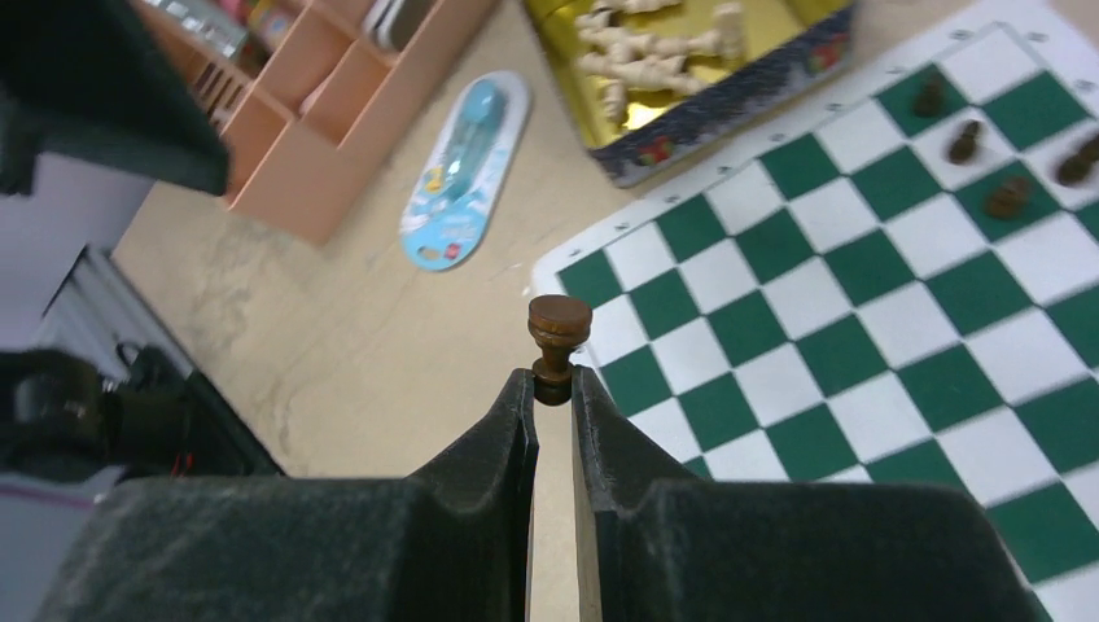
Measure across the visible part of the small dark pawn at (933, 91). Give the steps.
Actual span ≈ 2.4 cm
Endpoints: (922, 115), (941, 77)
Span in the image = √((941 − 922)² + (115 − 77)²) = 42 px
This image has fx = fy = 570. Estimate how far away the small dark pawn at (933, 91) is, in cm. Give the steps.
Depth = focal length × actual span ÷ span in the image = 570 × 2.4 ÷ 42 = 32.6 cm
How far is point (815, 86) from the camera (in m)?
0.346
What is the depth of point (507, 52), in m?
0.454
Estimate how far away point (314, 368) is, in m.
0.466
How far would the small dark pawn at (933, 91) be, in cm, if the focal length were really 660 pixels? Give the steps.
Depth = focal length × actual span ÷ span in the image = 660 × 2.4 ÷ 42 = 37.7 cm
